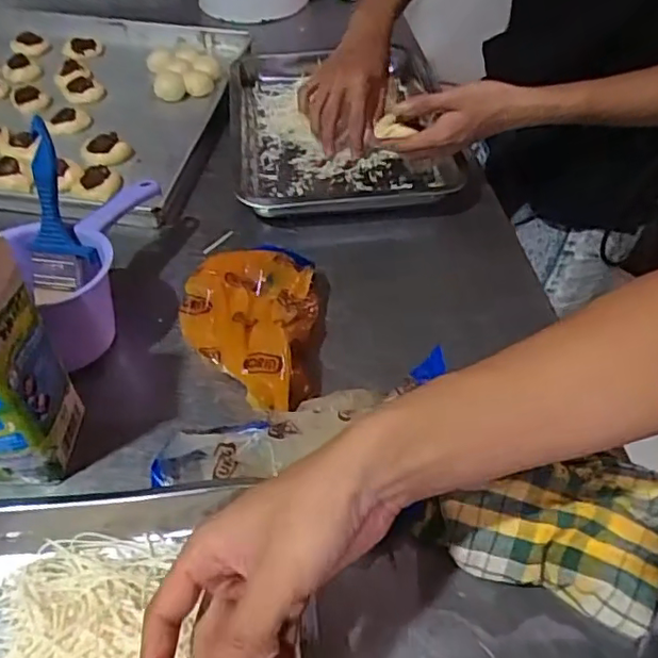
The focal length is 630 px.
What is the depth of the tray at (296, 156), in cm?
79.8
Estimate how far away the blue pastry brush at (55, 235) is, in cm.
53.6
